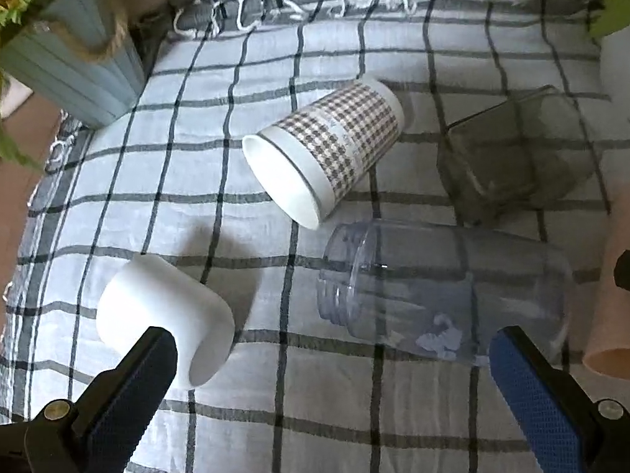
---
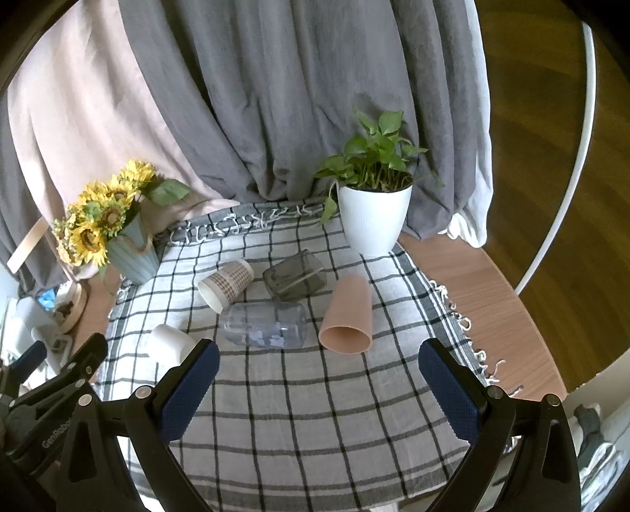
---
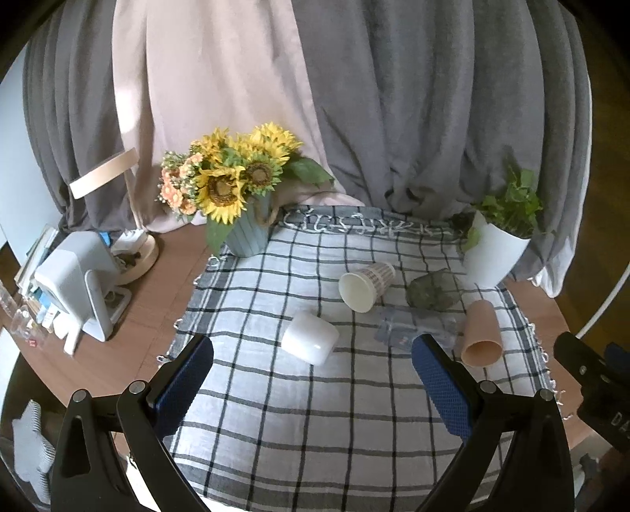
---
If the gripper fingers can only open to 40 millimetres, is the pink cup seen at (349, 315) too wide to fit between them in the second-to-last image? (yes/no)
Yes.
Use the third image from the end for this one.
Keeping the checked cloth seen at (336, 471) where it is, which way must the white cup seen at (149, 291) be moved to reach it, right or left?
right
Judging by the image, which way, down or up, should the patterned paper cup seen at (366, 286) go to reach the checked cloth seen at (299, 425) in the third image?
down
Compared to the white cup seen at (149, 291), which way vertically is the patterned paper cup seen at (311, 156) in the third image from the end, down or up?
up
